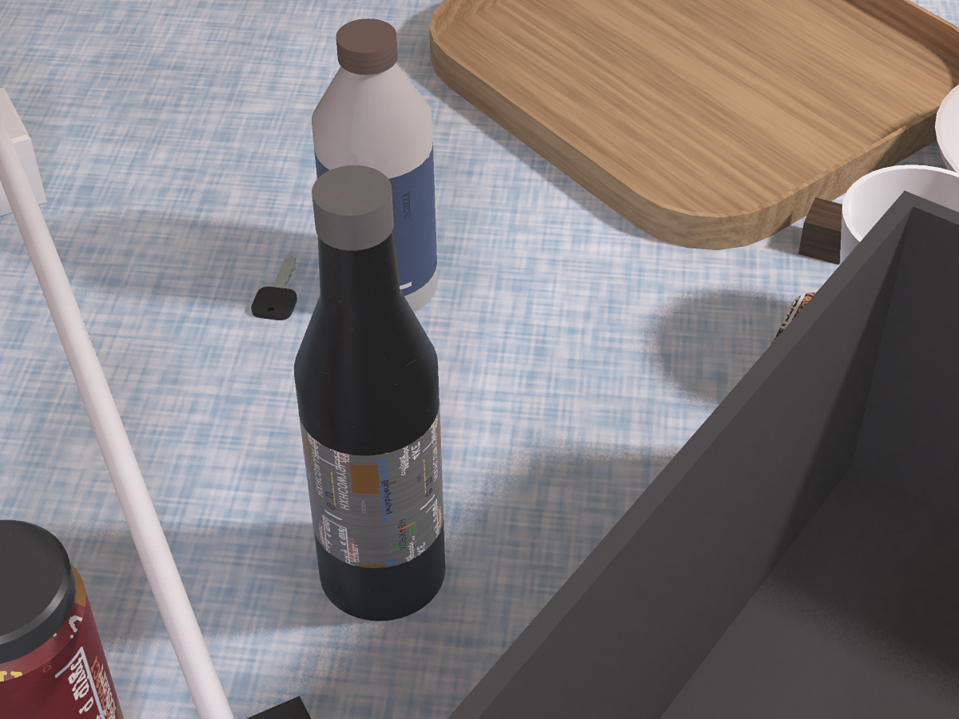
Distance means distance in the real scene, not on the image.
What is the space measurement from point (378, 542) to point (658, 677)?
0.134m

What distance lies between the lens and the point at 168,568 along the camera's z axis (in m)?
0.582

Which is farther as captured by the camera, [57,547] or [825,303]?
[825,303]

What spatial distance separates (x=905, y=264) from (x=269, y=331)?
350mm

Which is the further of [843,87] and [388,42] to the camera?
[843,87]

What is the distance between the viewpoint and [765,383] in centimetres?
61.6

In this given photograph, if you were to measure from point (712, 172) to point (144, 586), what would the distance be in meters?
0.429

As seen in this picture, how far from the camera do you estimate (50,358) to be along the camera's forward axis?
0.868 m

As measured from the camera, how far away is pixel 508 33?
1082mm

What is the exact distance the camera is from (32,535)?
0.609 m

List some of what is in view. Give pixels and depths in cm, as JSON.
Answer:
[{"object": "bottle", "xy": [369, 411], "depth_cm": 64.6}]

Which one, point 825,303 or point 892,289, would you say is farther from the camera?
point 892,289

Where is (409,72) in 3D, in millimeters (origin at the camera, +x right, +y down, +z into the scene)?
(-46, -189, 1055)

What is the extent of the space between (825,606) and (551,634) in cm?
25.1

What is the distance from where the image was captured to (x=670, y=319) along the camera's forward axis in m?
0.886

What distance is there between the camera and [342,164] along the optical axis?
0.816 m

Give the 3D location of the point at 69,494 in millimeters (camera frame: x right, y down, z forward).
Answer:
(-204, 67, 800)

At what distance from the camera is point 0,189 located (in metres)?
0.939
